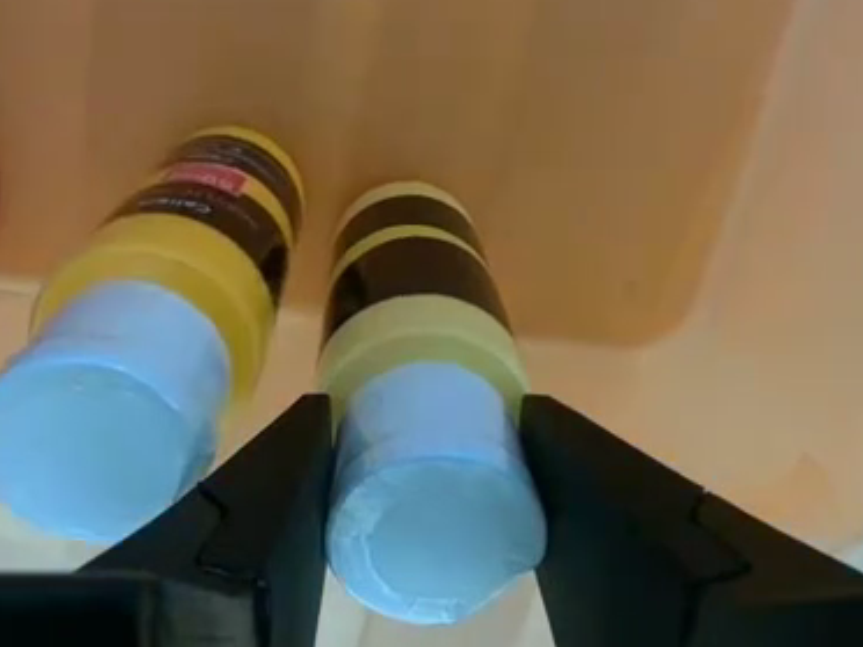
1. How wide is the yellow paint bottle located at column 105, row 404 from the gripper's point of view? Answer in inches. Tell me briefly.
In reality, the yellow paint bottle located at column 105, row 404 is 1.2 inches wide.
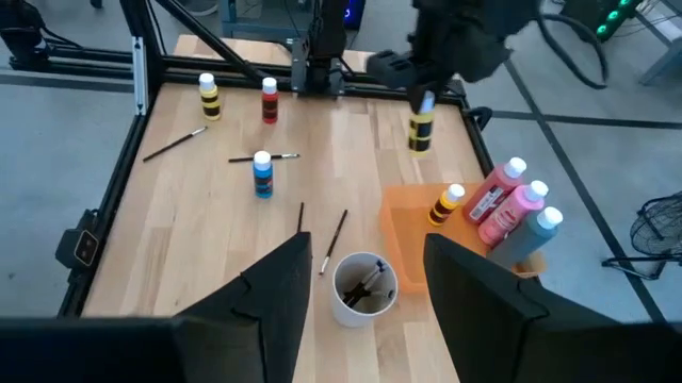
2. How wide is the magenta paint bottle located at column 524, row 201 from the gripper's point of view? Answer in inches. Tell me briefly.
In reality, the magenta paint bottle located at column 524, row 201 is 1.7 inches wide.
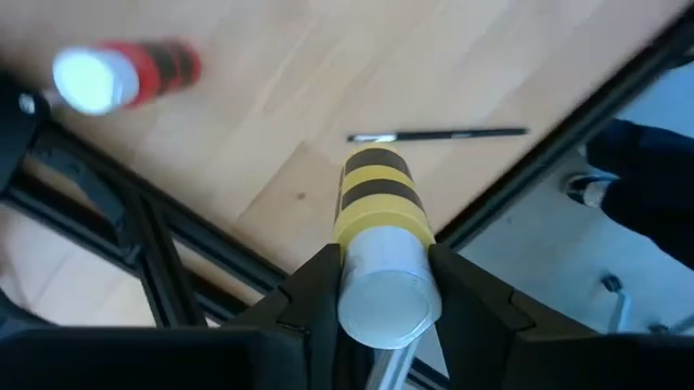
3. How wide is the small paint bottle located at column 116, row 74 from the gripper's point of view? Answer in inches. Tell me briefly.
In reality, the small paint bottle located at column 116, row 74 is 1.3 inches wide.
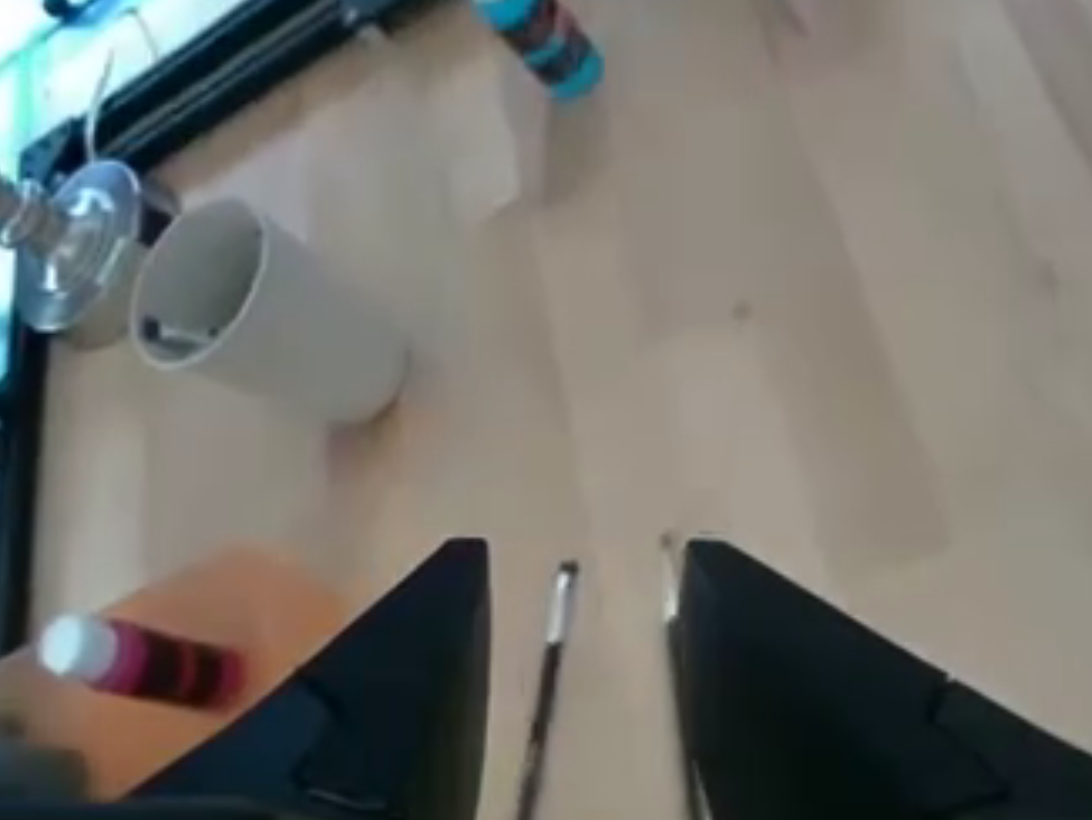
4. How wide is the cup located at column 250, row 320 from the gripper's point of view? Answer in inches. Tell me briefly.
In reality, the cup located at column 250, row 320 is 2.8 inches wide.
